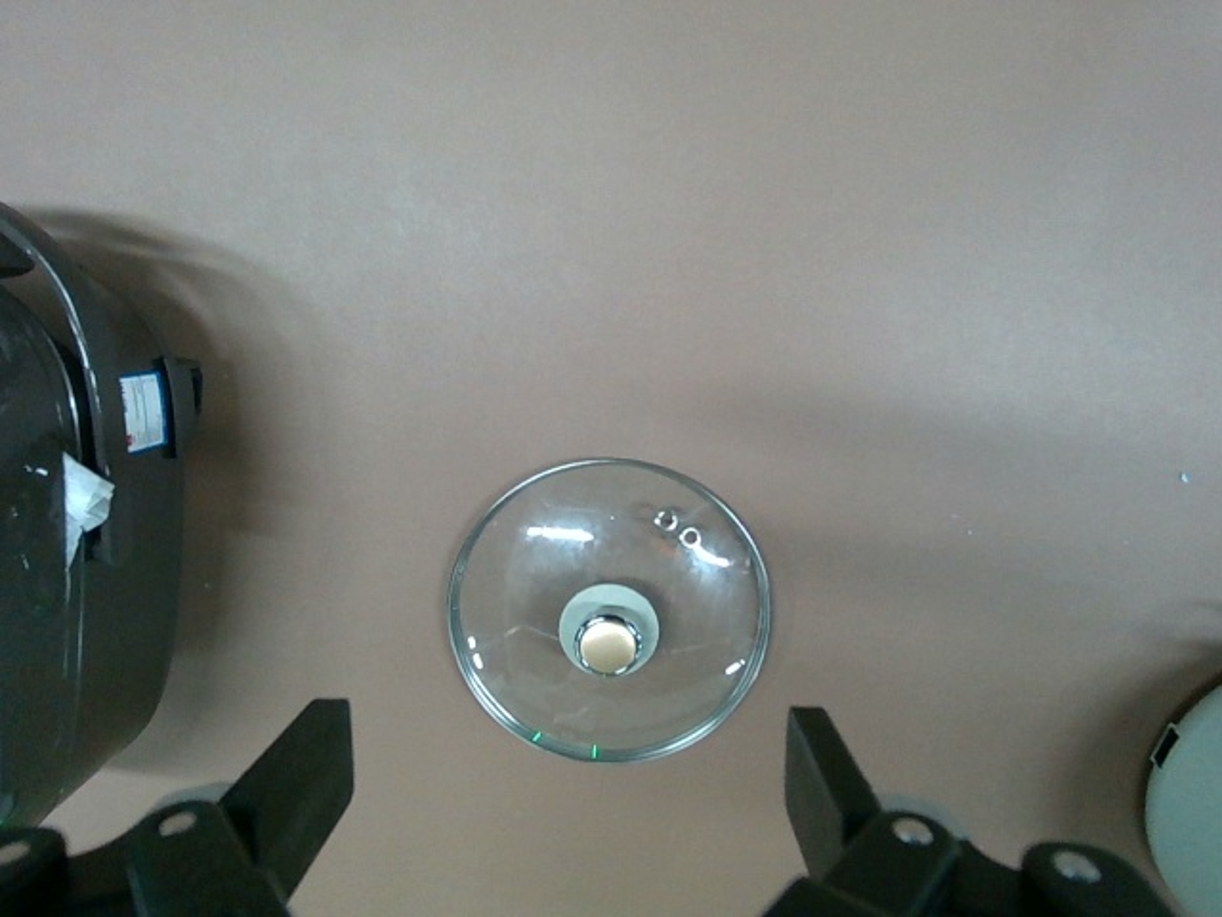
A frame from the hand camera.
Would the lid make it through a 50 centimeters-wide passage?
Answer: Yes
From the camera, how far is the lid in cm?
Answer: About 51.4 centimeters
